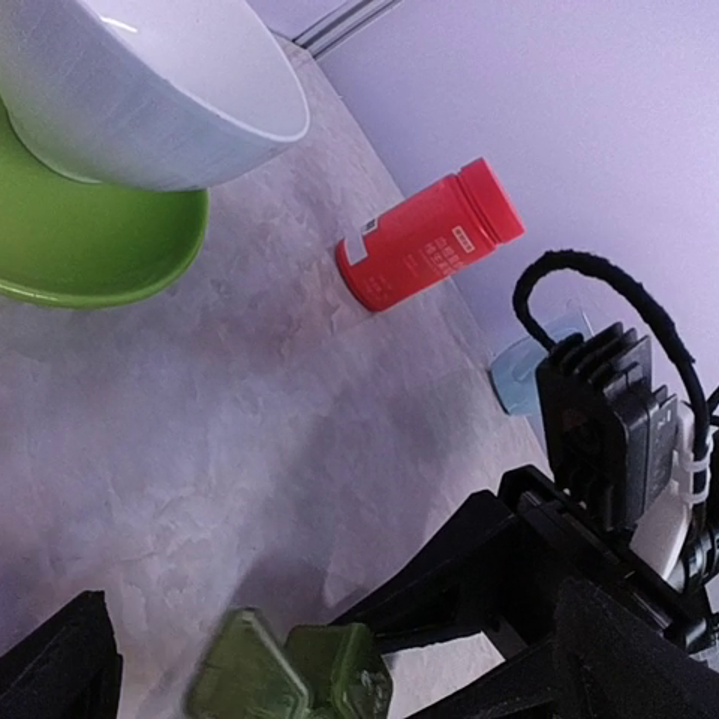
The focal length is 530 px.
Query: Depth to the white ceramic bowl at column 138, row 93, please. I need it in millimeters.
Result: 105 mm
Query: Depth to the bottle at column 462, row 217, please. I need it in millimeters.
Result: 278 mm
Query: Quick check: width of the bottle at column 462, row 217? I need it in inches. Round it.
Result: 2 in
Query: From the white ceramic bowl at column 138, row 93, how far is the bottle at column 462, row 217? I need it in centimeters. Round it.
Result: 21 cm
